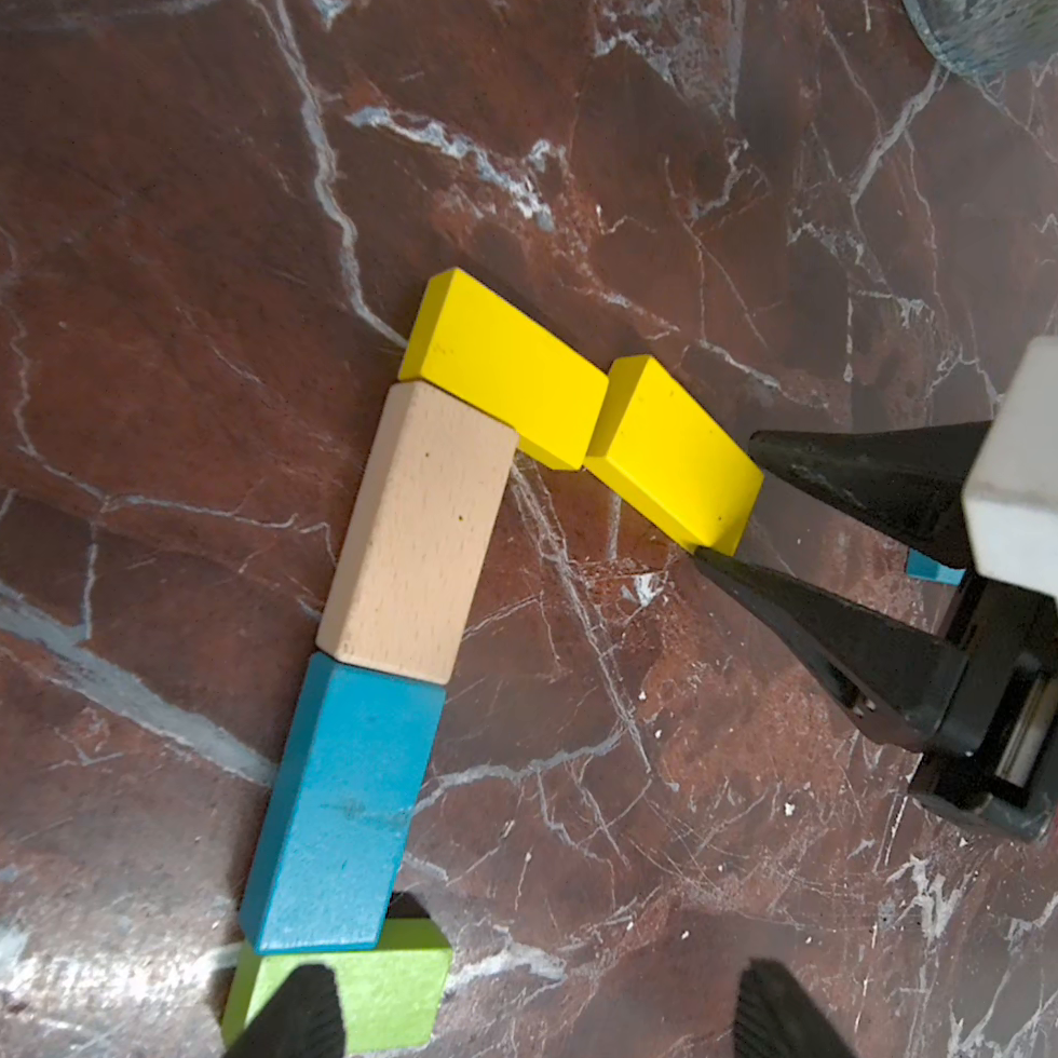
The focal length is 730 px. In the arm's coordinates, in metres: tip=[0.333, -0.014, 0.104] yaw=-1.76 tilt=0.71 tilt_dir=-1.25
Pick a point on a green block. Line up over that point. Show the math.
Green block: pixel (383, 984)
Spot straight below the gripper: (325, 796)
Error right in the image ~ 0.012 m
Error up in the image ~ -0.049 m
Image right, in the arm's axes = (cos(yaw), sin(yaw)) = (cos(-1.76), sin(-1.76)) = (-0.188, -0.982)
Image up, in the arm's axes = (-sin(yaw), cos(yaw)) = (0.982, -0.188)
Move = error right * image right + error up * image up = 0.012 * (-0.188, -0.982) + (-0.049) * (0.982, -0.188) = (-0.050, -0.003) m
Target = tip + move = (0.333, -0.014) + (-0.050, -0.003) = (0.283, -0.017) m
Length of the move = sqrt((-0.050)**2 + (-0.003)**2) = 0.050 m
Lined up before the move (within 0.02 m)? 0.050 >= 0.02, so no
